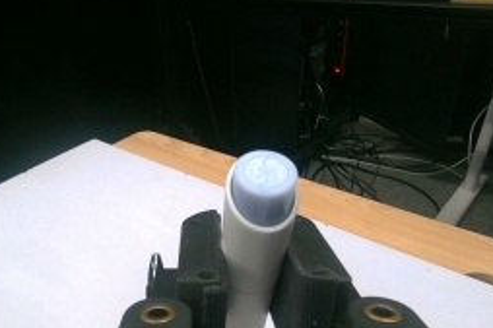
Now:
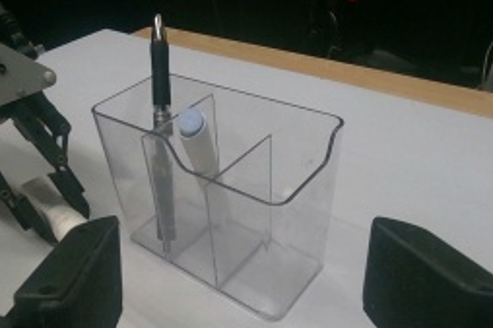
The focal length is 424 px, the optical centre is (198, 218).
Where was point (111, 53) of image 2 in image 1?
[99, 173]
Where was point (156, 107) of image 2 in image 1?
out of view
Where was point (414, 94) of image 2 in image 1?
[423, 240]
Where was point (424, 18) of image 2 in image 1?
[408, 92]
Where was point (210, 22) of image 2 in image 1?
[200, 96]
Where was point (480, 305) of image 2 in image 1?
on the gripper
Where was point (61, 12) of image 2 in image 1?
[49, 95]
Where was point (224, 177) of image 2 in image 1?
out of view
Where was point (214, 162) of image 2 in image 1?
out of view
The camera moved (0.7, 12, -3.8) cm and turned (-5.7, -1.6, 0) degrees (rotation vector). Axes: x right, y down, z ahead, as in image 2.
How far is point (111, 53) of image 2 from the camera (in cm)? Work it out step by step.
Match in image 1: (99, 173)
Lens distortion: small
Corrected for the turn = (99, 173) rotated by (5.7, 1.6, 0) degrees = (110, 130)
Parallax in y = 130 - 53 = 77 px
Pixels from centre = 130 - 218 = -88 px
Depth = (focal length * move down - pixels from centre * move ahead) / parallax = (424 * 12 - (-88) * (-3.8)) / 77 = (5088 - 334.4) / 77 = 4753.6 / 77 = 61.7 cm
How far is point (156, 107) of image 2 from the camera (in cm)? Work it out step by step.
Match in image 1: out of view, so can't triangulate
Depth ~ 26.5 cm
